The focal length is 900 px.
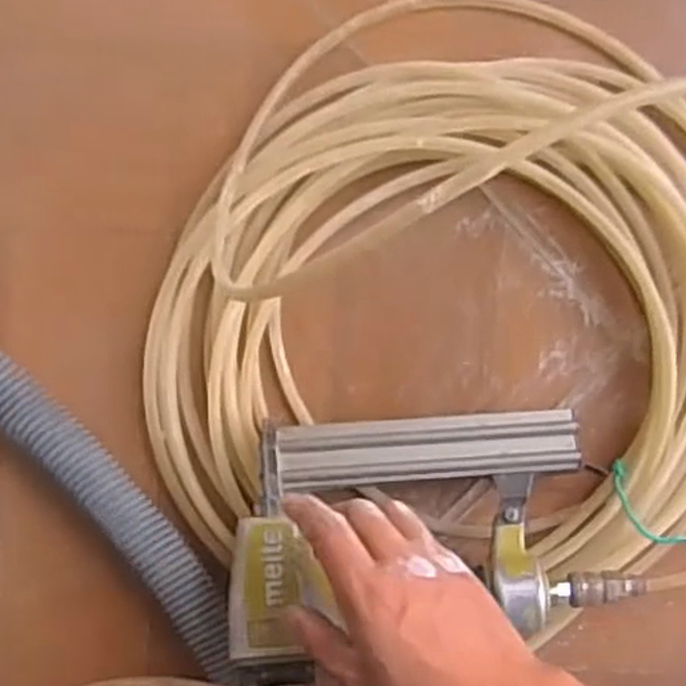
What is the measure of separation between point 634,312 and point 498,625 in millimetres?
265

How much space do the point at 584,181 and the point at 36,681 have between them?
0.510m

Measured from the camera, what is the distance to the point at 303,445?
1.911ft

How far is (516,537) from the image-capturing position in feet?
1.808

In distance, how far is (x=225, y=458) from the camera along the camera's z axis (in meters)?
0.606

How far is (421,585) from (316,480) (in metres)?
0.155

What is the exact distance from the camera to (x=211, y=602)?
589 millimetres

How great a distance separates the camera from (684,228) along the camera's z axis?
1.920 ft

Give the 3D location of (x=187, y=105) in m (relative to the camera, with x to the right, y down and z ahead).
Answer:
(-0.100, -0.149, 0.658)

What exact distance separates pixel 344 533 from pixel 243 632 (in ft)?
0.394

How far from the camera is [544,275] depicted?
2.042 ft

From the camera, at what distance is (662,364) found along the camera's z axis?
58.4 cm

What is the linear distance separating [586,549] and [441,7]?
368mm

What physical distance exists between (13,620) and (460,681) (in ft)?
1.200

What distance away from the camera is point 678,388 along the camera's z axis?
57.9cm

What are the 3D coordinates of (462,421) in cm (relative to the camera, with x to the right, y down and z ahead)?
(8.1, 5.5, 59.2)

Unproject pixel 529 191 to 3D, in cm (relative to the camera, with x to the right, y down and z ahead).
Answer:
(12.8, -9.6, 63.1)

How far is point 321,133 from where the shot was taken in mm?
624
